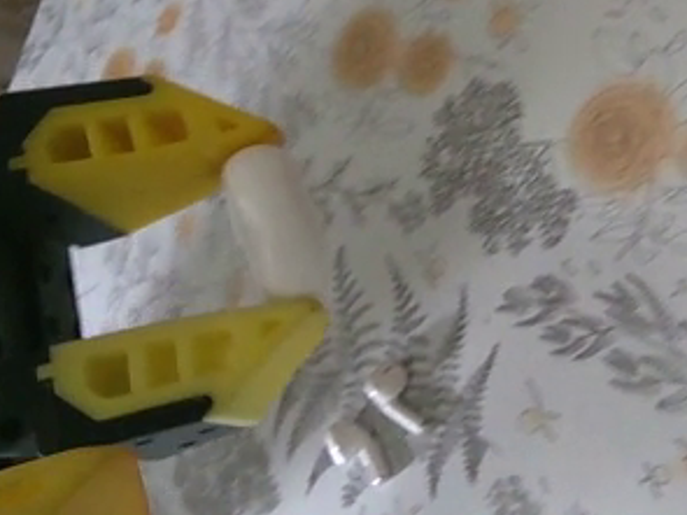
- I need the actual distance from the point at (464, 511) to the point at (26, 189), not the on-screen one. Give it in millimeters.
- Roughly 190 mm
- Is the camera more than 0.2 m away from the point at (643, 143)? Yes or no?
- Yes
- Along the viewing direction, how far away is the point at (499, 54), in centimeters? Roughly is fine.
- Roughly 36 cm
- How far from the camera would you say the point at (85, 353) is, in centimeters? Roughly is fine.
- Roughly 23 cm
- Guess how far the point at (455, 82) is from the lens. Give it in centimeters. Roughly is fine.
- Roughly 37 cm
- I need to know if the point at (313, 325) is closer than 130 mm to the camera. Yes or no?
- No
